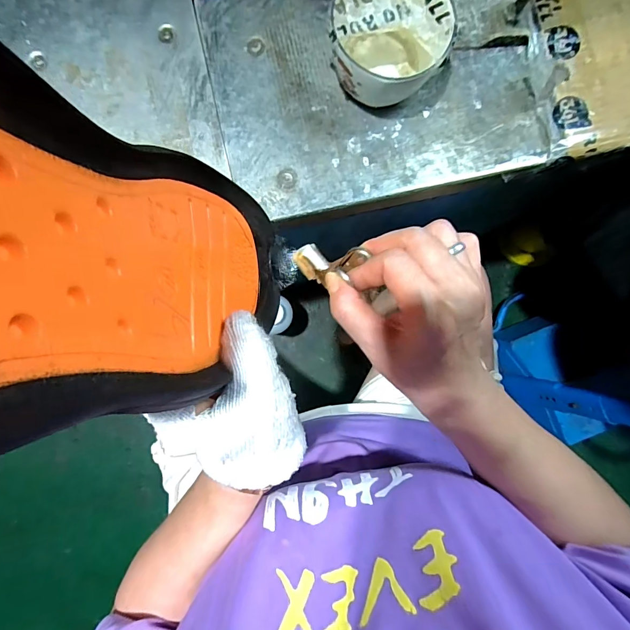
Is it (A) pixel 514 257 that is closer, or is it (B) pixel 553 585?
(B) pixel 553 585

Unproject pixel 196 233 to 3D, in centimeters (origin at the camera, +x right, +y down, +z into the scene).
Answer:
(-6.4, -4.3, 19.9)

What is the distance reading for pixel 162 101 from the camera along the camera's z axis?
0.378 metres

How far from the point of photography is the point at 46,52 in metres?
0.373

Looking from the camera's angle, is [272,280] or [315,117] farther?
[315,117]

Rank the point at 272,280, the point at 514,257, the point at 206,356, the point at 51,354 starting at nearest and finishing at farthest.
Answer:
1. the point at 51,354
2. the point at 206,356
3. the point at 272,280
4. the point at 514,257

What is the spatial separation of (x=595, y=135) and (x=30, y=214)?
49.8 centimetres

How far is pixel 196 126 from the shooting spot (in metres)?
0.378

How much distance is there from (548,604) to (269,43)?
0.494 metres

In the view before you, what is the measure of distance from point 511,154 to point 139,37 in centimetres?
39.8

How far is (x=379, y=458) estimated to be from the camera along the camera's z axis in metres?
0.355

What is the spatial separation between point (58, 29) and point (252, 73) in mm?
203

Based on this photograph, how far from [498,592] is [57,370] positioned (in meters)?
0.227

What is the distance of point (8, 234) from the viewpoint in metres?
0.095

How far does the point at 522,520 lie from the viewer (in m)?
0.246

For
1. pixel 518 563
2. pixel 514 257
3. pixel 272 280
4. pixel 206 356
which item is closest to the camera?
pixel 206 356

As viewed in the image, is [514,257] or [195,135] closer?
[195,135]

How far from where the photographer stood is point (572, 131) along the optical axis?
1.325 feet

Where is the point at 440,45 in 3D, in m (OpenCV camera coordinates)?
(0.108, -0.233, 0.339)

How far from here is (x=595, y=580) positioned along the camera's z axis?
0.729ft

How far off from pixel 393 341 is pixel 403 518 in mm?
114

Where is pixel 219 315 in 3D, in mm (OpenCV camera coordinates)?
(-54, 0, 209)

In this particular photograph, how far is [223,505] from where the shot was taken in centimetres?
24.4
